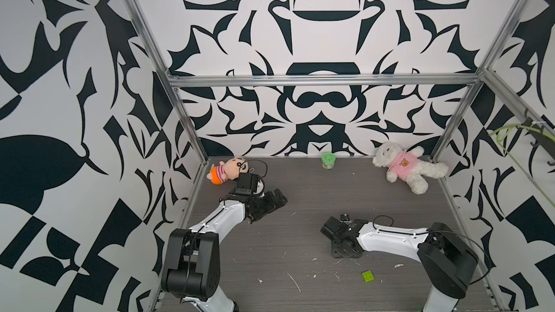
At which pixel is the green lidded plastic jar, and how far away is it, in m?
(328, 158), 1.155 m
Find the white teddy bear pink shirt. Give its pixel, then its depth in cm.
(405, 165), 108.9 cm
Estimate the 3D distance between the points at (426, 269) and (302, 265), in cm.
50.3
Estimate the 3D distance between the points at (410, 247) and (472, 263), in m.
0.121
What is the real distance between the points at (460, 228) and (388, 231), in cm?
64.1
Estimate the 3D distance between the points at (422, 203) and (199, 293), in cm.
91.0
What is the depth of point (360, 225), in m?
0.663
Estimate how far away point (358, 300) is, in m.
0.813
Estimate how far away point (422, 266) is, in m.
0.489
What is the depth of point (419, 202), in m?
1.046
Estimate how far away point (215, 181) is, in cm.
107.7
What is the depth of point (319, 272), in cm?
87.2
